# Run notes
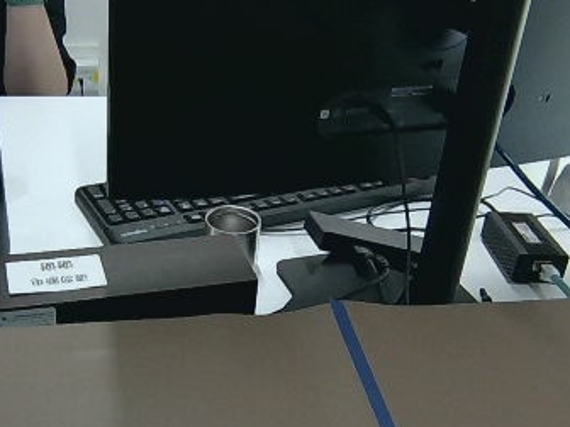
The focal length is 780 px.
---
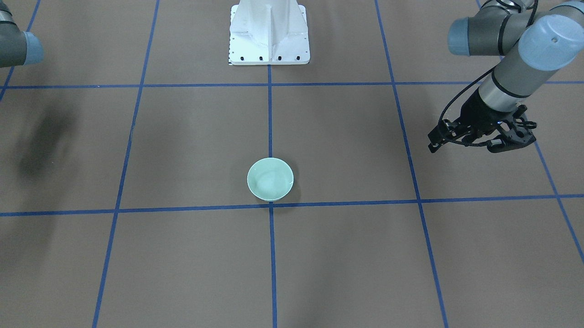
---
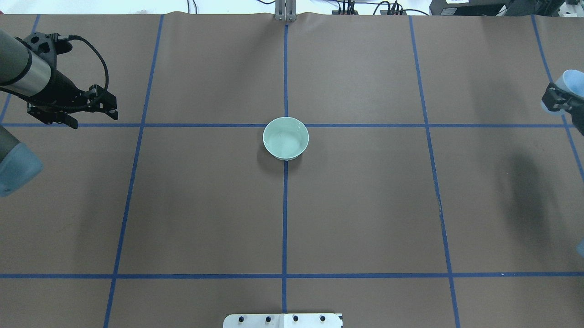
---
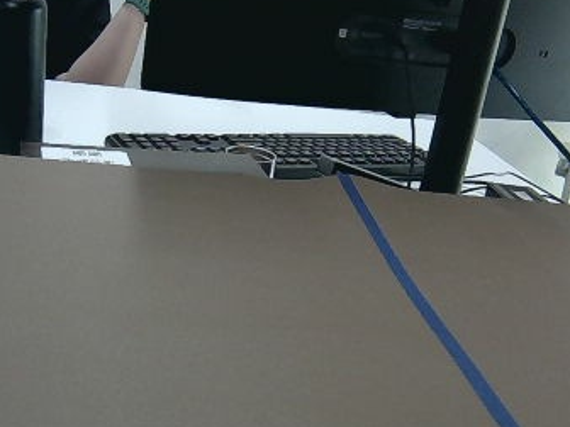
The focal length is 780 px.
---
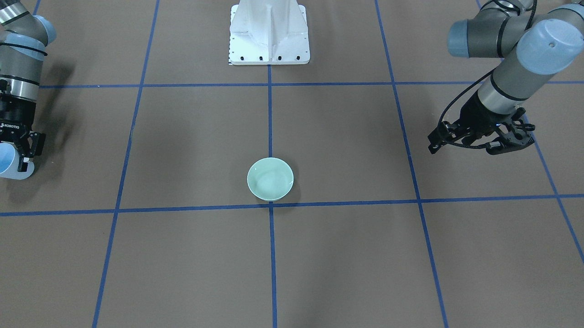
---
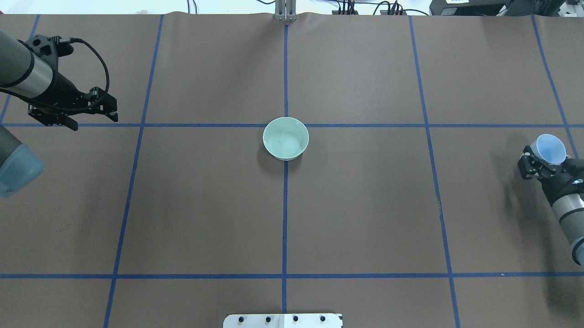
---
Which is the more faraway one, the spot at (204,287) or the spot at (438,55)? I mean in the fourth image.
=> Between the spot at (204,287) and the spot at (438,55), the more distant from the lens is the spot at (438,55).
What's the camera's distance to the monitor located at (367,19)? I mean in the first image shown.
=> The monitor located at (367,19) sits 619 mm from the camera.
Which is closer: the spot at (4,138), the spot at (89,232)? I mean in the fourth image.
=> Out of the spot at (4,138) and the spot at (89,232), closest to the camera is the spot at (89,232).
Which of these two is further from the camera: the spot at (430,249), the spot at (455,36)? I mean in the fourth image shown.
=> Of the spot at (430,249) and the spot at (455,36), the one with the larger depth is the spot at (455,36).
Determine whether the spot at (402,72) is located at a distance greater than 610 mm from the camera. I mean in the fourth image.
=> yes
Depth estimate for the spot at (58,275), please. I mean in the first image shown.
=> The distance from the camera to the spot at (58,275) comes out to 642 mm.
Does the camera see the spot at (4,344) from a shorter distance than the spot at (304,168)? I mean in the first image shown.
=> yes
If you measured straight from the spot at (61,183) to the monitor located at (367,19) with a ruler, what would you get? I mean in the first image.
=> The Euclidean distance from the spot at (61,183) to the monitor located at (367,19) measures 454 mm.
